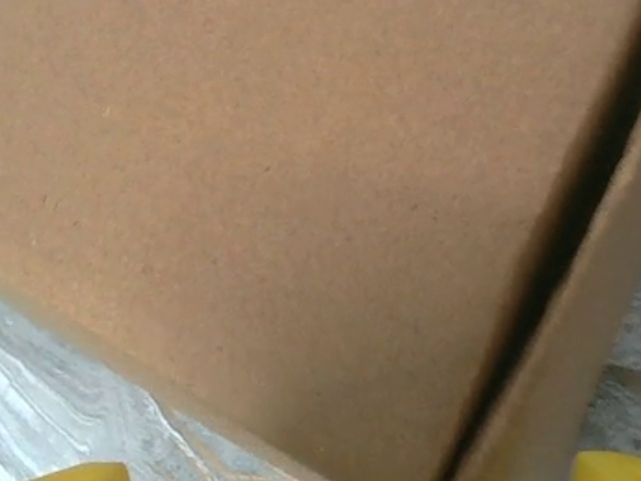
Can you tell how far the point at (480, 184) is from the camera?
Approx. 0.106 meters
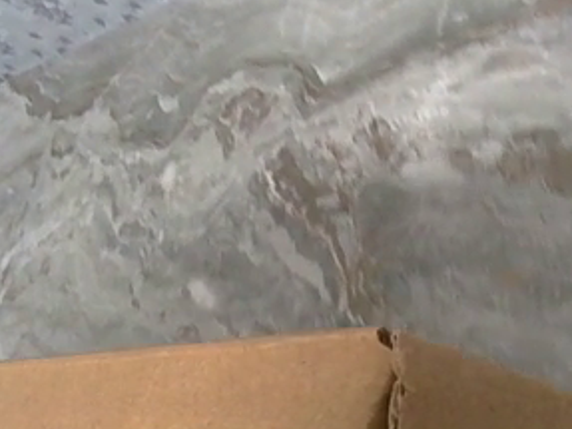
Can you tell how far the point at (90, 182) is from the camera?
Approx. 0.611 meters
